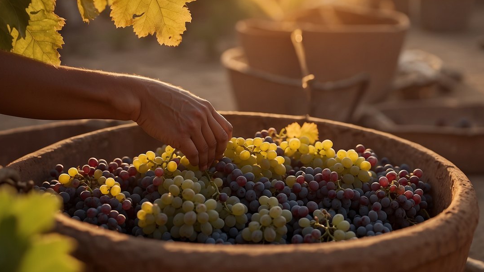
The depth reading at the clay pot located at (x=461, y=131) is 2.08 meters.
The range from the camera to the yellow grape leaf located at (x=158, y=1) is 0.99 meters.
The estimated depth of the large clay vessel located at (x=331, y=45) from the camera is 2.31 meters.
